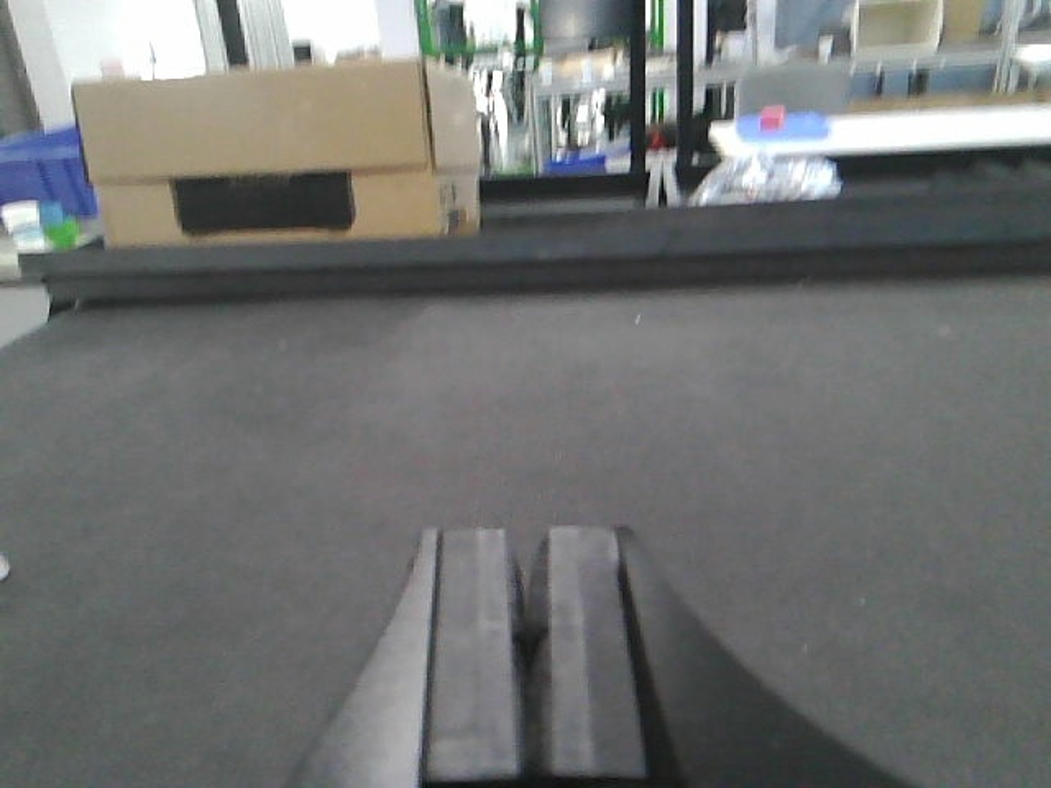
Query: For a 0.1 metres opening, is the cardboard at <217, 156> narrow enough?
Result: No
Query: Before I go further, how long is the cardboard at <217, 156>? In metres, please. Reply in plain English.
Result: Around 0.52 metres long.
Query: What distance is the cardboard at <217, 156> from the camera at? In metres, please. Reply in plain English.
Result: Roughly 1.07 metres.
